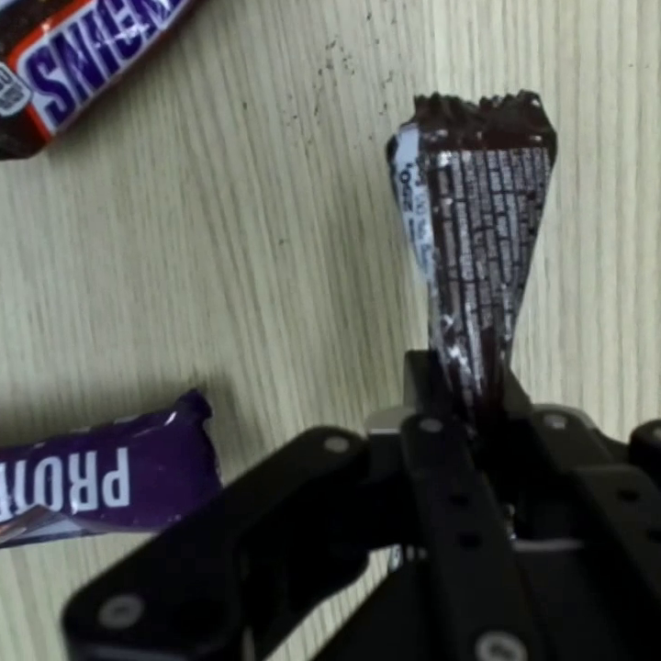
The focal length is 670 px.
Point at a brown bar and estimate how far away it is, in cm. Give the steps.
Position in the image: (481, 238)
Edges: (470, 102), (480, 414)
Apparent span = sqrt((480 - 470)^2 + (414 - 102)^2) = 312 px
Physical span ≈ 6.4 cm
Depth = focal length * physical span / apparent span = 670 * 6.4 / 312 = 13.7 cm
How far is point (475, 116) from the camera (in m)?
0.133
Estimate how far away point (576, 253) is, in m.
0.217
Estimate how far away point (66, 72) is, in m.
0.179
